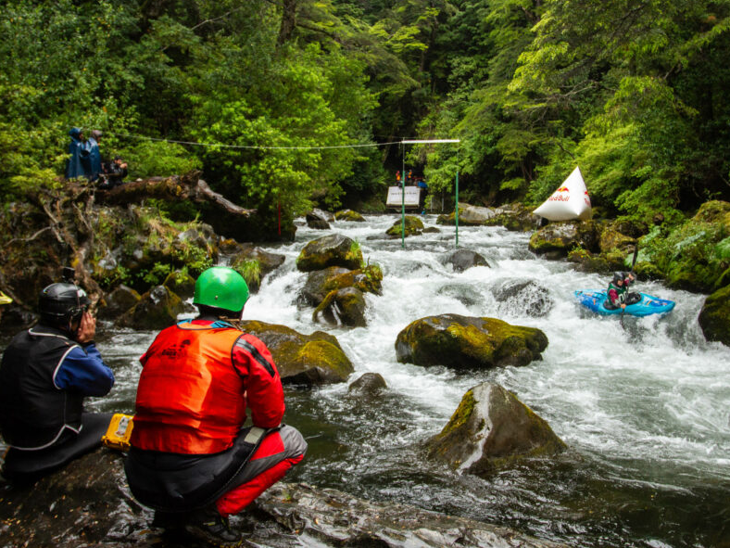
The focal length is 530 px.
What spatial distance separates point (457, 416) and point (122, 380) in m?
5.16

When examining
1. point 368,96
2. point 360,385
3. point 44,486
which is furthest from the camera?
point 368,96

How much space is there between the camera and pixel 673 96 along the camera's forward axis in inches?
543

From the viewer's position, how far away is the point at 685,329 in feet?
31.2

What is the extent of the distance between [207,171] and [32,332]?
15082 mm

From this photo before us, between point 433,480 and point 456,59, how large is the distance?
3394cm

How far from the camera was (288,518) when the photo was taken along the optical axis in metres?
3.38

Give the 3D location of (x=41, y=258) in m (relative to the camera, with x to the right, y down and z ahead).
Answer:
(-6.80, -0.33, 11.44)

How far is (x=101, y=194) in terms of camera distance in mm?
12839

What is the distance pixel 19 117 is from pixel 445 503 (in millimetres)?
13154

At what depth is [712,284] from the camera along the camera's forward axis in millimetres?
10418

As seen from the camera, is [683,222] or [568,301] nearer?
[568,301]

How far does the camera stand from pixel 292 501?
371cm

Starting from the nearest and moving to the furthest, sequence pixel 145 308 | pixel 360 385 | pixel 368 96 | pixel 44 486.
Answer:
pixel 44 486 → pixel 360 385 → pixel 145 308 → pixel 368 96

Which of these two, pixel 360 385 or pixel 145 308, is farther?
pixel 145 308

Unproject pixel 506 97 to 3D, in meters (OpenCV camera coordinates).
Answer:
(6.80, -8.45, 24.93)

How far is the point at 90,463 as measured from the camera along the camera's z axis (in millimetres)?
3792

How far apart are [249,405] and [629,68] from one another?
1710cm

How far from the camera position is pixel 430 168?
32.3m

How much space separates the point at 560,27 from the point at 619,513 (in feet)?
42.7

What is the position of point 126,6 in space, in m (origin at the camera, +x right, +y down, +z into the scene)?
(-8.08, -9.10, 18.30)

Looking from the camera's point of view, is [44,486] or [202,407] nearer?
[202,407]

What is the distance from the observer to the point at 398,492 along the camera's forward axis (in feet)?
15.3
